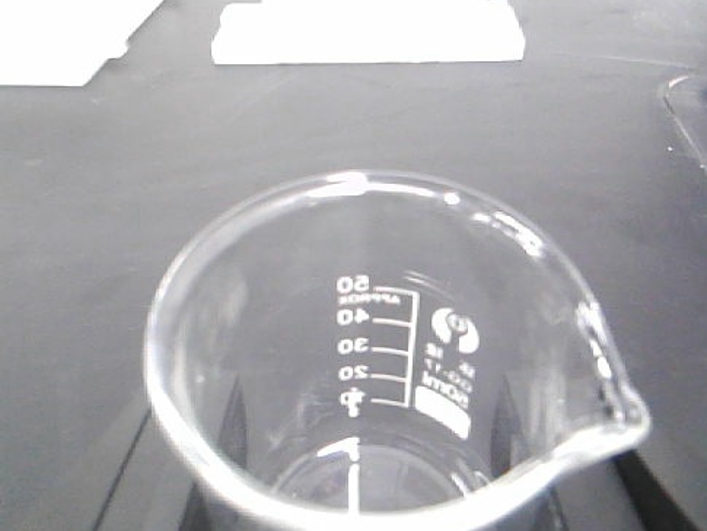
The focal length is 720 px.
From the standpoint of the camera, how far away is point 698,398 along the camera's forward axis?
250 millimetres

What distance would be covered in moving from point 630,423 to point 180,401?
0.177 ft

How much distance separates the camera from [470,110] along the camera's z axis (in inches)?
17.25

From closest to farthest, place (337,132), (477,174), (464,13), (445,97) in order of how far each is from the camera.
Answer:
(477,174) → (337,132) → (445,97) → (464,13)

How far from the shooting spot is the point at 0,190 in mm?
381

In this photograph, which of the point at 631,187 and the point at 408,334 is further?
the point at 631,187

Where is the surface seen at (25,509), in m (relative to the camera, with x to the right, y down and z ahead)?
(-0.099, 0.074, 0.227)

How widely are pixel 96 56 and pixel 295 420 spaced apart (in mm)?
427

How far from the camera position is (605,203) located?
350 mm

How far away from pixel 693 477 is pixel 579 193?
292 millimetres

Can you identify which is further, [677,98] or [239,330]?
[677,98]

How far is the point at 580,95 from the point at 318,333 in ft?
1.219

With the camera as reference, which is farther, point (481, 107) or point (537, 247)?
point (481, 107)

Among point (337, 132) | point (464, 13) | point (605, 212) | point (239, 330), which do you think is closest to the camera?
point (239, 330)

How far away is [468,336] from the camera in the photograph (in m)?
0.126

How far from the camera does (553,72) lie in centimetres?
48.1

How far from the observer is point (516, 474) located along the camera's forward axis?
8.2cm

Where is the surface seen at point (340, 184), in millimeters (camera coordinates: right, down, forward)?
(-2, -14, 125)

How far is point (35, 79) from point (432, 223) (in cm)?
43.9

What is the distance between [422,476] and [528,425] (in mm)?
37

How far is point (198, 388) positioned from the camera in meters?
0.102

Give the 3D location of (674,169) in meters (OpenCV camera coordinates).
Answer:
(0.167, -0.050, 0.373)

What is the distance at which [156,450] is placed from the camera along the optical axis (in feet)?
0.304
